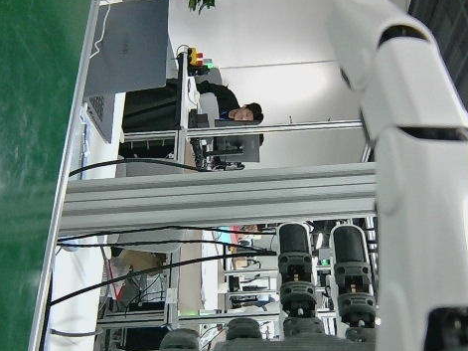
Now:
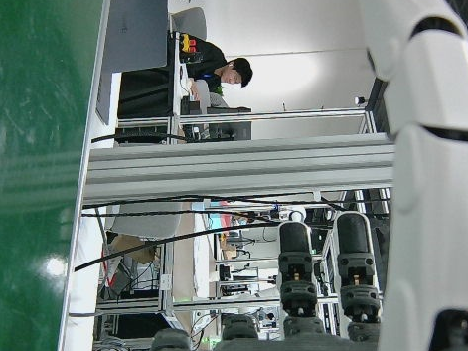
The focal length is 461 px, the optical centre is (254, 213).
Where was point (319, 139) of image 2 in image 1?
[305, 169]
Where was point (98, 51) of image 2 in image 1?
[79, 89]
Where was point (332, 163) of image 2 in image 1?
[318, 194]
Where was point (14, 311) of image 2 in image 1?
out of view
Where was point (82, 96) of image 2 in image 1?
[59, 139]
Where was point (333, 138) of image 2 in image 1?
[319, 168]
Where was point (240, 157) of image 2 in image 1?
[226, 188]
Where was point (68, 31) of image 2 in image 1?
[41, 77]
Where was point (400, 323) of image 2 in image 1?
on the gripper
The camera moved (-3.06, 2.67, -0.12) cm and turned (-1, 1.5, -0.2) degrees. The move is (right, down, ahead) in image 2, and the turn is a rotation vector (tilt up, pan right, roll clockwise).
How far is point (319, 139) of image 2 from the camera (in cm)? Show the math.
Match in image 1: (305, 169)
Lens distortion: small
Corrected for the turn = (305, 169) rotated by (1, -1.5, 0.2) degrees = (293, 161)
Disparity in x = 293 − 319 = -26 px
Pixels from centre = 293 − 254 = 39 px
Depth = (focal length × move right − pixels from centre × move ahead) / disparity = (461 × (-3.06) − 39 × (-0.12)) / (-26) = (-1410.66 − (-4.68)) / (-26) = -1405.98 / (-26) = 54.1 cm
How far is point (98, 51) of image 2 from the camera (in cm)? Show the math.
Match in image 1: (79, 89)
Lens distortion: small
Corrected for the turn = (79, 89) rotated by (1, -1.5, 0.2) degrees = (65, 78)
Disparity in x = 65 − 98 = -33 px
Pixels from centre = 65 − 254 = -189 px
Depth = (focal length × move right − pixels from centre × move ahead) / disparity = (461 × (-3.06) − (-189) × (-0.12)) / (-33) = (-1410.66 − 22.68) / (-33) = -1433.34 / (-33) = 43.4 cm
